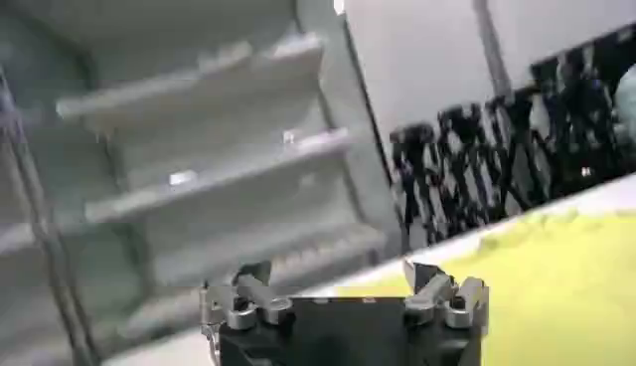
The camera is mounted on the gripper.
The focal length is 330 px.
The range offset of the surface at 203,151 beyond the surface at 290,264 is 31 cm.
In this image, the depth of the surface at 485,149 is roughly 140 cm.
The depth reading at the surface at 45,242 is 85 cm.
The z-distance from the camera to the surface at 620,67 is 147 cm.
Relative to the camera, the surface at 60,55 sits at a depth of 116 cm.
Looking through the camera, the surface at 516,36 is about 184 cm away.
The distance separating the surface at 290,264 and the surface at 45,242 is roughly 67 cm.
